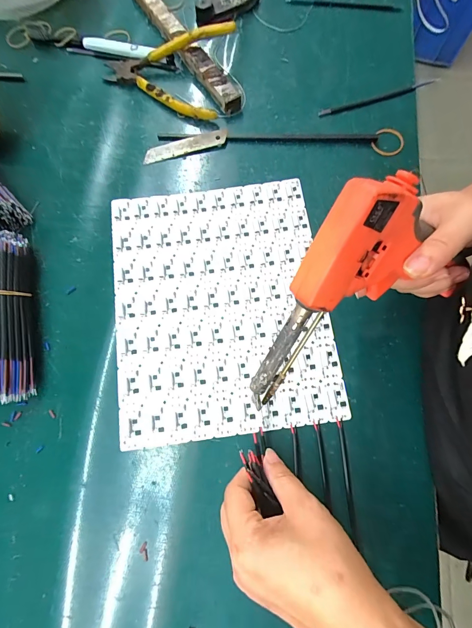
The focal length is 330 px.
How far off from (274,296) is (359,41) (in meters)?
0.341

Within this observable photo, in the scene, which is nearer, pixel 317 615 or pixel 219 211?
pixel 317 615

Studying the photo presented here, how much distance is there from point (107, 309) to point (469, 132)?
200.5 centimetres

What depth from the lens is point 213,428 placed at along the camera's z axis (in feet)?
0.927

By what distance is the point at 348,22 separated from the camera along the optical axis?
40.1cm

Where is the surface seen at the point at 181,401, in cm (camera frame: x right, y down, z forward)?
(-4.8, 7.7, 28.8)

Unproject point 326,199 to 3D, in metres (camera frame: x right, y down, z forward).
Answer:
(0.094, -0.118, 0.339)

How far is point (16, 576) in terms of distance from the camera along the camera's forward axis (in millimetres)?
258

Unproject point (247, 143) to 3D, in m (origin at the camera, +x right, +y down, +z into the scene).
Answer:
(0.013, -0.187, 0.360)

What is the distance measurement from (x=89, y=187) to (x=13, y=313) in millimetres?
152

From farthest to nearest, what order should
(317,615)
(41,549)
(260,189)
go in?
(260,189)
(41,549)
(317,615)

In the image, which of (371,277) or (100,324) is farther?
(100,324)

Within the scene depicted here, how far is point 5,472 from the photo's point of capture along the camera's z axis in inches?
11.07

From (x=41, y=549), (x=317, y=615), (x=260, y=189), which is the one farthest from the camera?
(x=260, y=189)

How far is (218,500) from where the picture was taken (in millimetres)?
269

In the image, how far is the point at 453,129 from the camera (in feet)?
5.197

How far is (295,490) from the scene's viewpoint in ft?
0.740

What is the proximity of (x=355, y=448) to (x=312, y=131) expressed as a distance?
326mm

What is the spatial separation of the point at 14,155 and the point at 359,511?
48.8 cm

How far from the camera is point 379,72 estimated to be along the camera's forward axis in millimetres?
383

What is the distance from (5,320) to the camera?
28.5cm

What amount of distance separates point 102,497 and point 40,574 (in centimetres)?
7.0

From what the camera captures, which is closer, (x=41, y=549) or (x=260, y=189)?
(x=41, y=549)
